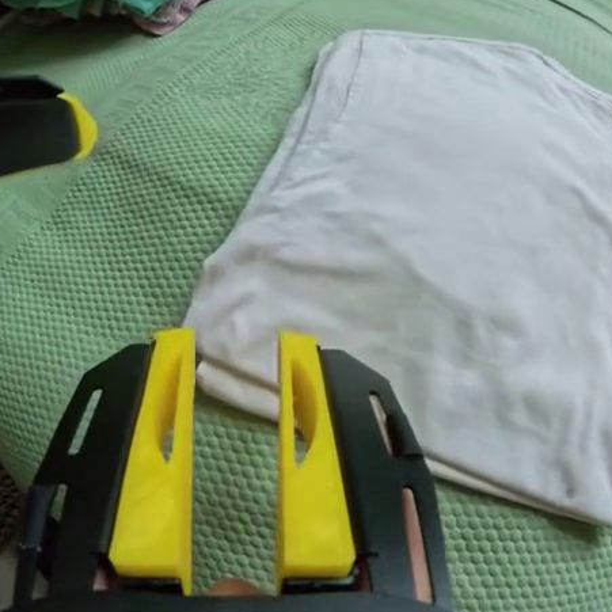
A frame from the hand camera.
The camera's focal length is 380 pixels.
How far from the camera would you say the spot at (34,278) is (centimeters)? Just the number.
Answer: 21.2
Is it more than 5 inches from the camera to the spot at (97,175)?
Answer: Yes.
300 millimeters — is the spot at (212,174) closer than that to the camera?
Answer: Yes.
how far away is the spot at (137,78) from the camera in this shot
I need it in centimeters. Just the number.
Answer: 29.9
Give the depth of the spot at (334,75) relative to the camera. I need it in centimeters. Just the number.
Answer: 25.0
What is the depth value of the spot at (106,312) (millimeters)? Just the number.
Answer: 199
